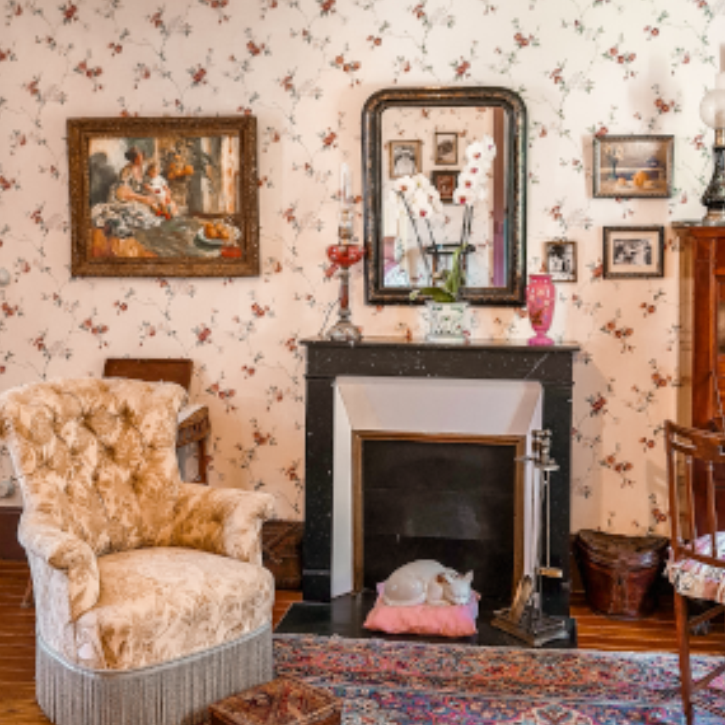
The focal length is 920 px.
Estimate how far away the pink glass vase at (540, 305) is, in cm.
401.6
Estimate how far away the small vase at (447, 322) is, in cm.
404.7
